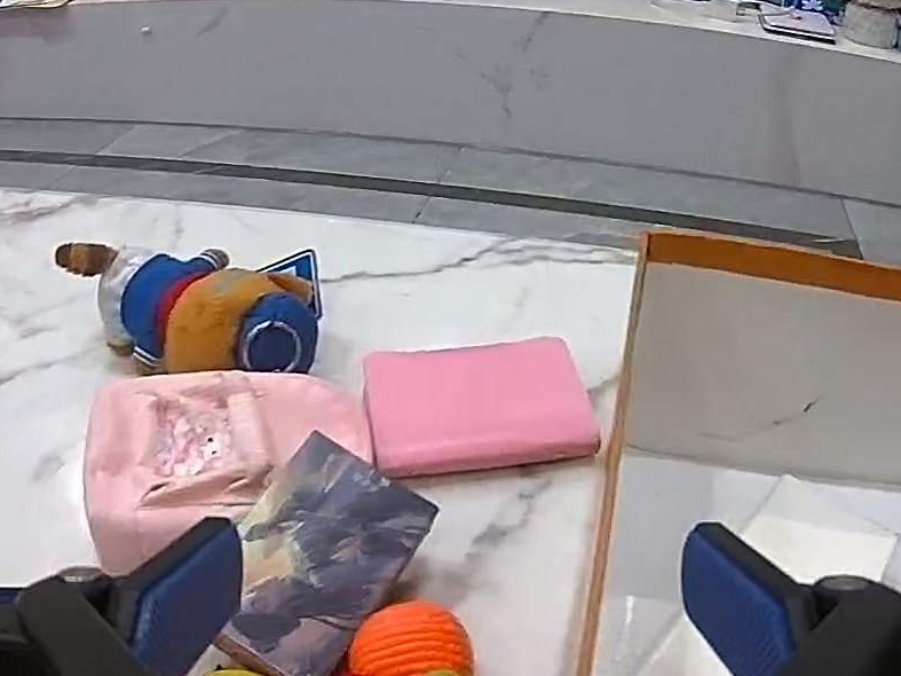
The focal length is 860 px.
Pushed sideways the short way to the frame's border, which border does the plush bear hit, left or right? Left
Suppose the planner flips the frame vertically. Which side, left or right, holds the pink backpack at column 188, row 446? Left
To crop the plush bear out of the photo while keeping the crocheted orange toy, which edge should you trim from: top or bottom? Top
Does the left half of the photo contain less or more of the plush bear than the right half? More
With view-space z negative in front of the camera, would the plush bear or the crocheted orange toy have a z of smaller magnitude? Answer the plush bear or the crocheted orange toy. The crocheted orange toy
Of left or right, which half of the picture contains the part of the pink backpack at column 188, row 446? Left
